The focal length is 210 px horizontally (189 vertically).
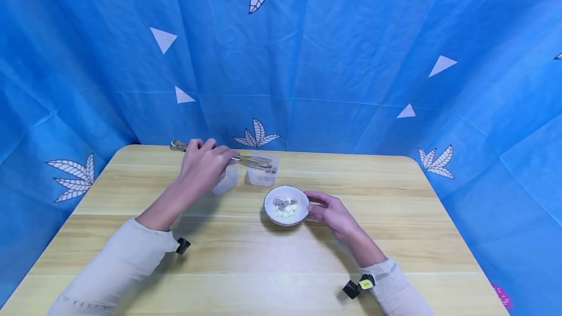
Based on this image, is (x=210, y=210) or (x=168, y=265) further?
(x=210, y=210)

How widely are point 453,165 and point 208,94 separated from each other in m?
0.73

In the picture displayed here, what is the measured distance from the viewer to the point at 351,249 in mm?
439

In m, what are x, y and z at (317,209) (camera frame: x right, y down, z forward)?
(0.077, 0.133, 0.481)

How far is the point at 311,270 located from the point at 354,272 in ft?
0.34

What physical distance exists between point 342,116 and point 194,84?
1.352 ft

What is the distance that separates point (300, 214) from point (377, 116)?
38.8 cm

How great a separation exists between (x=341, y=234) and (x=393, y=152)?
0.43m

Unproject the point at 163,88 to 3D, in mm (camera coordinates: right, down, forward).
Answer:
(-304, -194, 521)

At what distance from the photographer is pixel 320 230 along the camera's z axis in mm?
541

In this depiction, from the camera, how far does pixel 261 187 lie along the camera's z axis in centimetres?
61.2

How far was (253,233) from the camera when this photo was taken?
0.51m

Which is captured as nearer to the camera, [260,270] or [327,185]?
[260,270]

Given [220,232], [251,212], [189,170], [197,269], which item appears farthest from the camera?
[251,212]

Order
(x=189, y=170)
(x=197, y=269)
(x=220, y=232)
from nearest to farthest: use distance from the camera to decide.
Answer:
(x=189, y=170) → (x=197, y=269) → (x=220, y=232)

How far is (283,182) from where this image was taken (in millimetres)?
624

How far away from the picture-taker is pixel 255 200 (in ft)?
1.90

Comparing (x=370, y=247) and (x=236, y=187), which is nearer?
(x=370, y=247)

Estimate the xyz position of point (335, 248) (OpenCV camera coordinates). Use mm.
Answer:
(124, 246, 510)

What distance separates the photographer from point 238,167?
0.65 meters

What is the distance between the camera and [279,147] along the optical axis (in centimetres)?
70.0

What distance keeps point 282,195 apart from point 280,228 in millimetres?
95

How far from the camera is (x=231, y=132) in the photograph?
0.65 m
